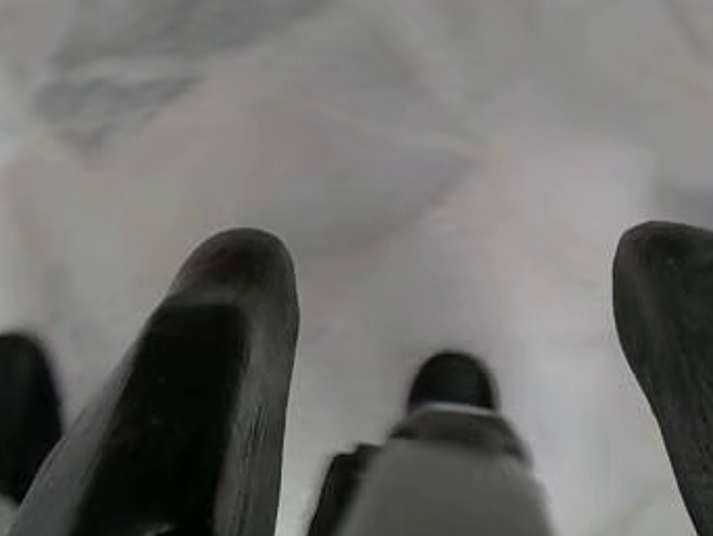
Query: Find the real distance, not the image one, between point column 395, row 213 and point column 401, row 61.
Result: 0.122 m
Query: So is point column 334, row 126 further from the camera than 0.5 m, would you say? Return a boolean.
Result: true
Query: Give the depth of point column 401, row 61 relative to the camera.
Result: 0.662 m
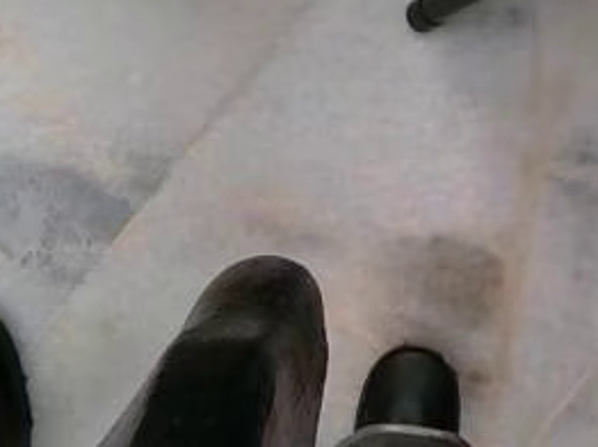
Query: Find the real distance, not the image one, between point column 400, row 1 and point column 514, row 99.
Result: 0.108 m
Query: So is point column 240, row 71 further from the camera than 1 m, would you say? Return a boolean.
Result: false
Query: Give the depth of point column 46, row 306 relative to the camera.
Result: 0.690 m
